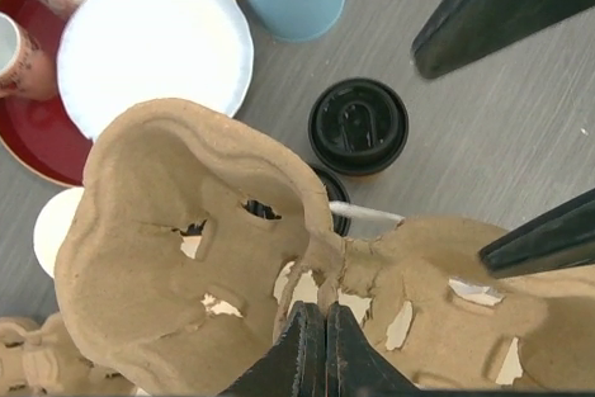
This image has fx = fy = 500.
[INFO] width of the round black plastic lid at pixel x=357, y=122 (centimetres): 8.6
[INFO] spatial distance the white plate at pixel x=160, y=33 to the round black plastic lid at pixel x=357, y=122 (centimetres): 26.9
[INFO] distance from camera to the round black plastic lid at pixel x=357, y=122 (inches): 16.9
